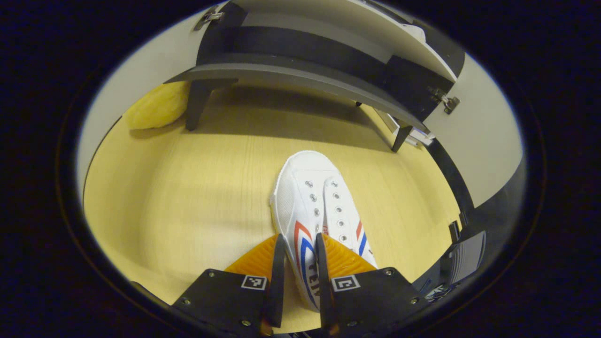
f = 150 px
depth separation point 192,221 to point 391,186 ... 12.6 cm
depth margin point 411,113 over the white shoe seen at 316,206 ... 10.8 cm
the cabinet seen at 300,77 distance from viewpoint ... 14.2 cm
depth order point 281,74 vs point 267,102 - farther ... Point 267,102
